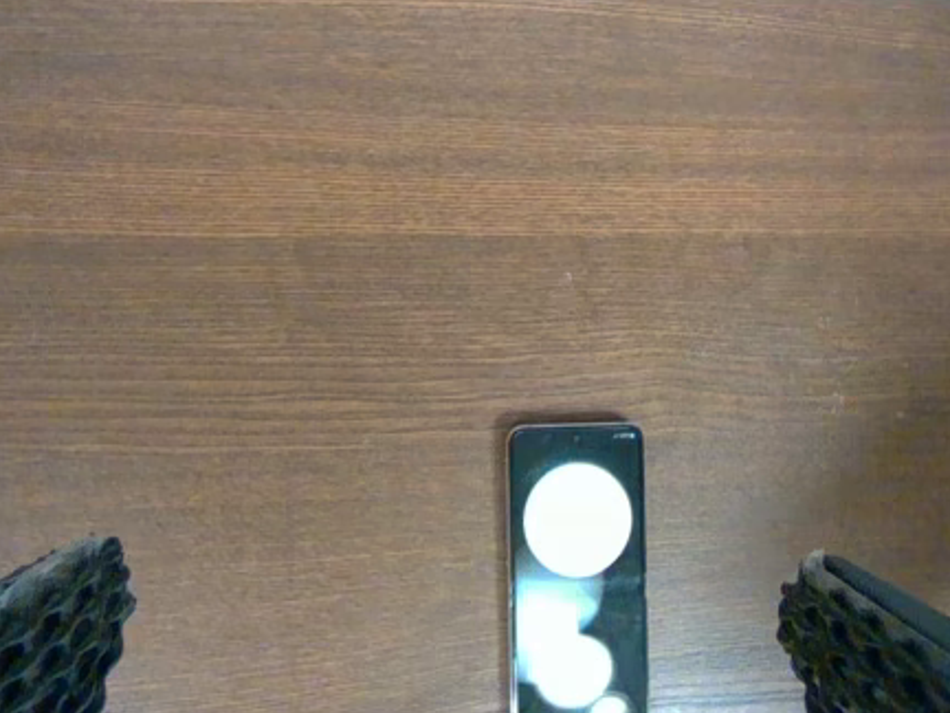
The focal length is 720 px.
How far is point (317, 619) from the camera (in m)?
0.343
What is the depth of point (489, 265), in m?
0.371
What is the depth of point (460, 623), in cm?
35.4
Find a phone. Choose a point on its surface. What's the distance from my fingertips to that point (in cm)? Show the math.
Where the fingertips would meet: at (465, 589), depth: about 9.5 cm
Phone: at (575, 485), depth: about 36.4 cm
Forward = object depth - fingertip depth = 36.4 - 9.5 = 26.9 cm
Right of the fingertips: about 5.3 cm
Down from the fingertips: about 4.2 cm
Straight-line distance = sqrt(forward^2 + right^2 + down^2) = sqrt(26.9^2 + 5.3^2 + 4.2^2) = 27.7 cm
